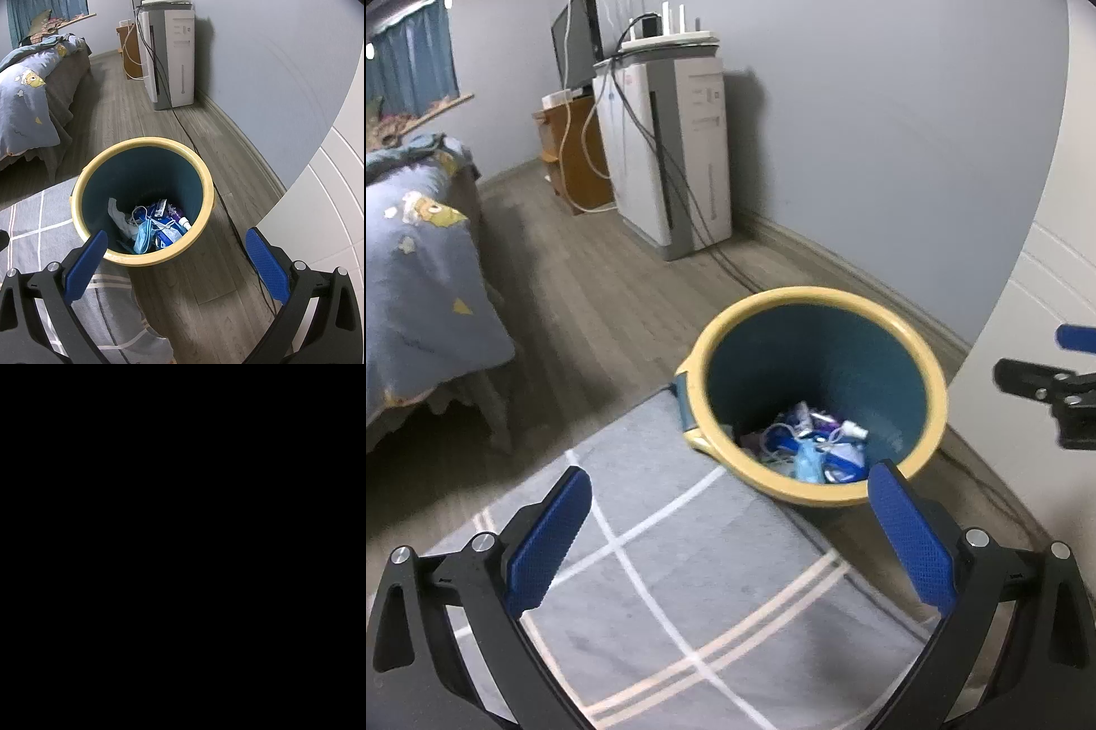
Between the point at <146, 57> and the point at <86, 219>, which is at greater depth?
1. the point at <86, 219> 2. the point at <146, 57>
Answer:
2
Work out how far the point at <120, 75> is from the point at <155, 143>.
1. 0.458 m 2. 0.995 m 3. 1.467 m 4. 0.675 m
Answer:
3
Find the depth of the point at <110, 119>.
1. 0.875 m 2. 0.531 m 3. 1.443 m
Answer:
1
